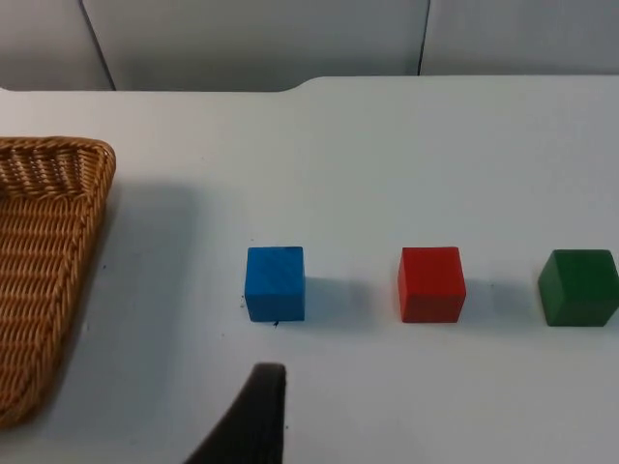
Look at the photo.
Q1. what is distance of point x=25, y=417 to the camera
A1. Approximately 482 mm.

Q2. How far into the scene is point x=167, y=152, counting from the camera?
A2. Approximately 661 mm.

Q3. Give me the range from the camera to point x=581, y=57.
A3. Approximately 726 mm.

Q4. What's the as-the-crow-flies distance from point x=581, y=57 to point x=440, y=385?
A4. Approximately 477 mm.

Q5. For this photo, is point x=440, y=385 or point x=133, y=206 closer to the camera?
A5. Point x=440, y=385.

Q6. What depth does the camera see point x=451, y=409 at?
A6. Approximately 474 mm.

